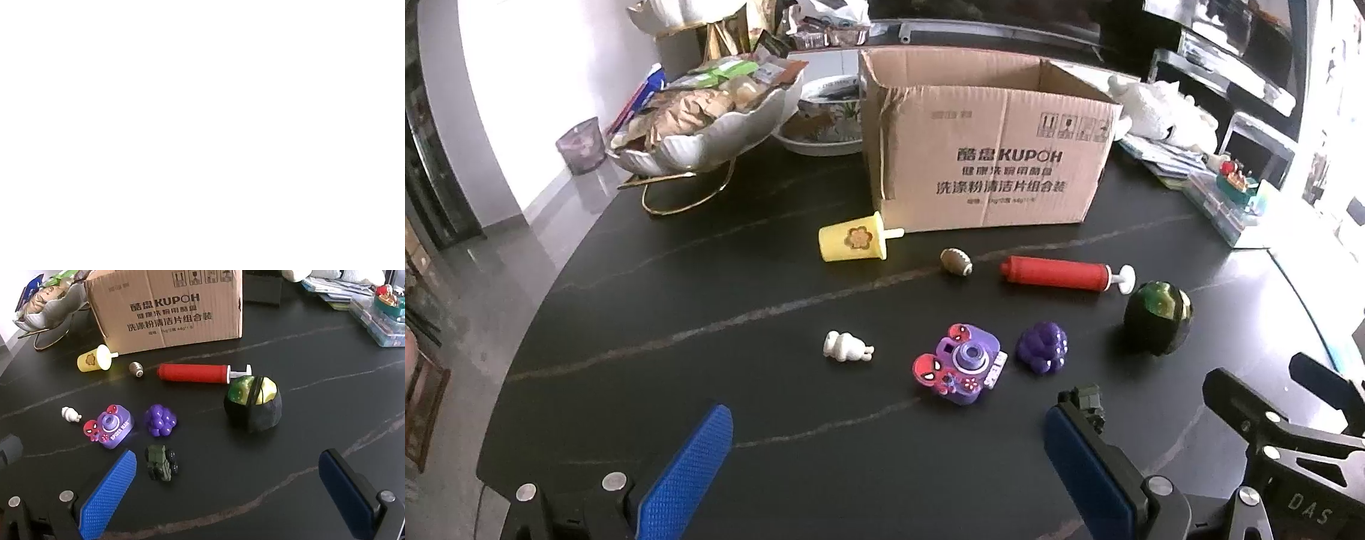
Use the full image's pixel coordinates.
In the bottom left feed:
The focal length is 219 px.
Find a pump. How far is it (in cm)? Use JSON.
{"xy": [195, 373], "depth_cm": 29.1}
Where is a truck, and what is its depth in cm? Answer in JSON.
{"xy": [162, 462], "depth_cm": 19.3}
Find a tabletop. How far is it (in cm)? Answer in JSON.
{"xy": [305, 436], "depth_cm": 23.9}
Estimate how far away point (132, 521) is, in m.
0.177
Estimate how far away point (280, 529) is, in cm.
17.0
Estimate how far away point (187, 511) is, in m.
0.188
